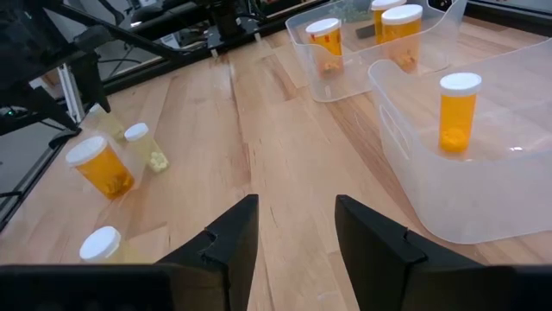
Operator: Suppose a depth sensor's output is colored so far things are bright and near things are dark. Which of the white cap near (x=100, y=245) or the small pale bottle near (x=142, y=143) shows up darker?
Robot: The white cap
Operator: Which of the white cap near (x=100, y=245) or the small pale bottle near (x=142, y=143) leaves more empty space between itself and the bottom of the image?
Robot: The small pale bottle
